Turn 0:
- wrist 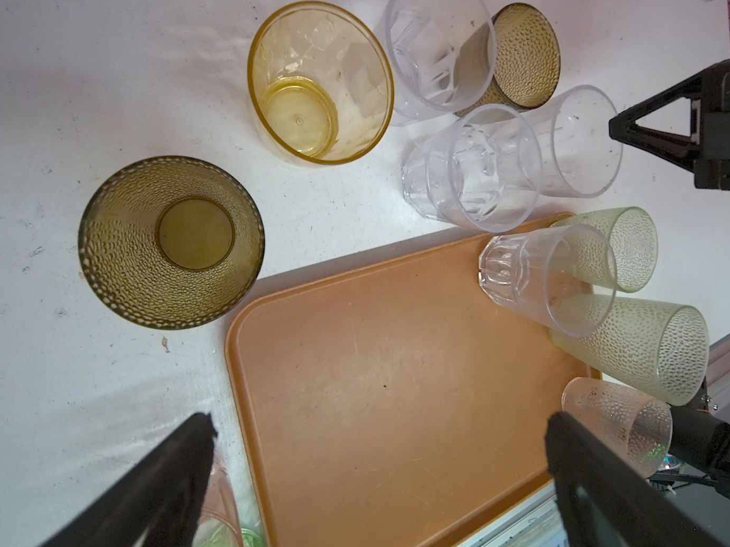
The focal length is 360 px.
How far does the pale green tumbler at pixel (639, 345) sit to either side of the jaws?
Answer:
Right by 22.2 centimetres
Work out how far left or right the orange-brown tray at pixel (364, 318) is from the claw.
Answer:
Left by 1.0 centimetres
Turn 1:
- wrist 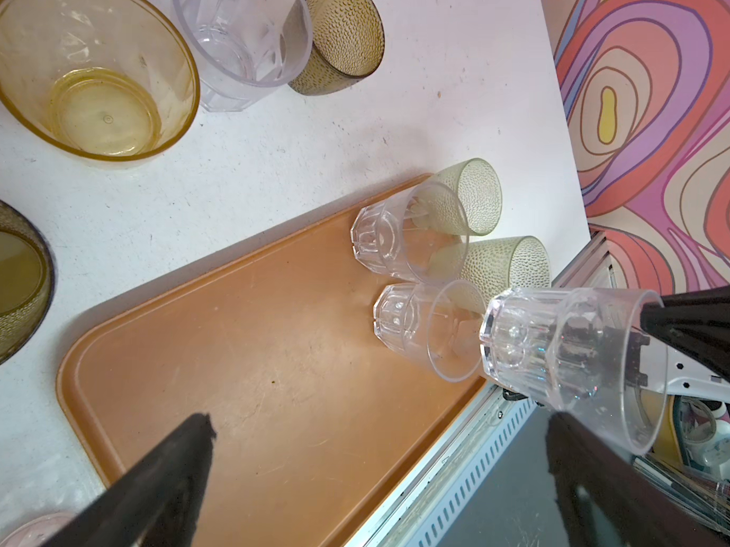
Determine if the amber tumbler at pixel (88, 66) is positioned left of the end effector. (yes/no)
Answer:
Yes
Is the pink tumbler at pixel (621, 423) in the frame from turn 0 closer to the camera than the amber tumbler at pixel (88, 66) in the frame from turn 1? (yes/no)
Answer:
No
